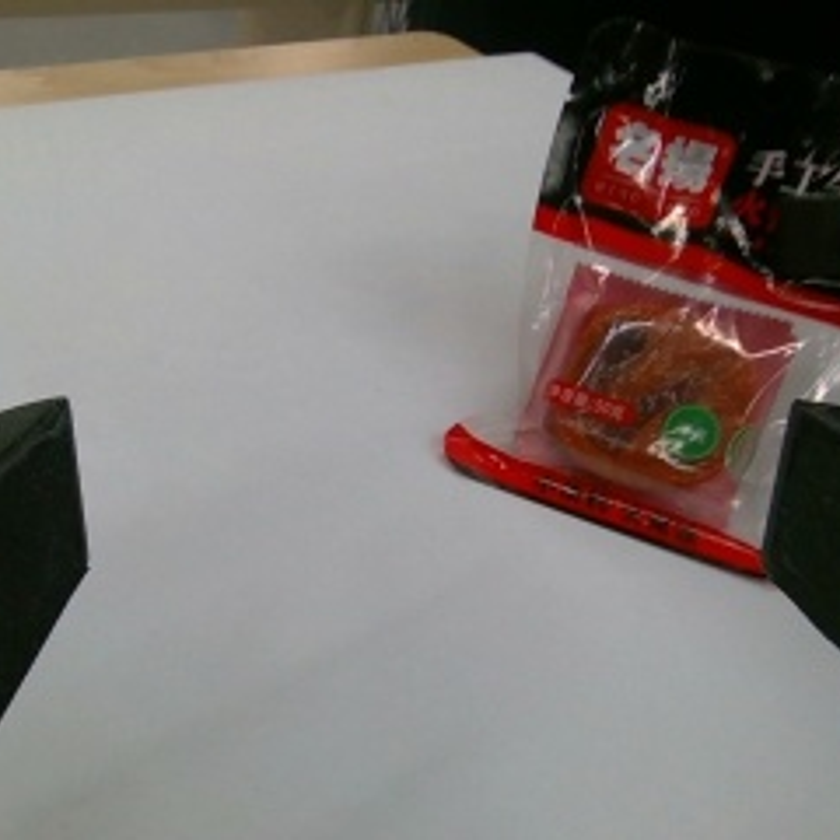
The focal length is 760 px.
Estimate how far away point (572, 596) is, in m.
0.220
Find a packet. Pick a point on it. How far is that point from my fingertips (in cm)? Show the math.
Where the fingertips would meet: pixel (411, 470), depth ≈ 11.4 cm
Packet: pixel (677, 341), depth ≈ 24.1 cm
Forward = object depth - fingertip depth = 24.1 - 11.4 = 12.7 cm
Right of the fingertips ≈ 9.5 cm
Down from the fingertips ≈ -3.3 cm
Total distance = sqrt(forward^2 + right^2 + down^2) = sqrt(12.7^2 + 9.5^2 + (-3.3)^2) = 16.2 cm
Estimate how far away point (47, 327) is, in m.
0.270
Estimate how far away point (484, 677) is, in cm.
19.8
